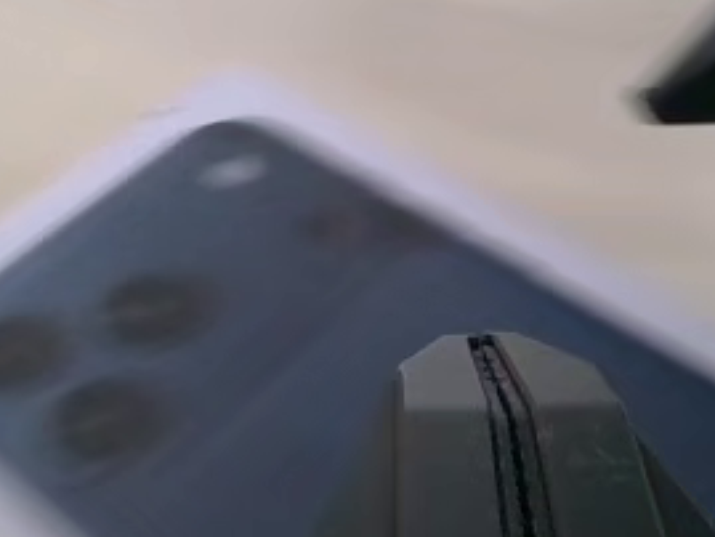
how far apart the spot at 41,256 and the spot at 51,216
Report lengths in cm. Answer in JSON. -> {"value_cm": 1.2}
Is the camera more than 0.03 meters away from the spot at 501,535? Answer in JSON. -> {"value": true}
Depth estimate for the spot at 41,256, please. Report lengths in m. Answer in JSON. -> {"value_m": 0.207}
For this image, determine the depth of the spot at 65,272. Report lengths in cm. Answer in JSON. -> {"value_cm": 20.4}
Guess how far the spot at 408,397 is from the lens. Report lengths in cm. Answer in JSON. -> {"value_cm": 7.8}
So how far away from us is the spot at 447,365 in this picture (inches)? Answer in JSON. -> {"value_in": 3.4}
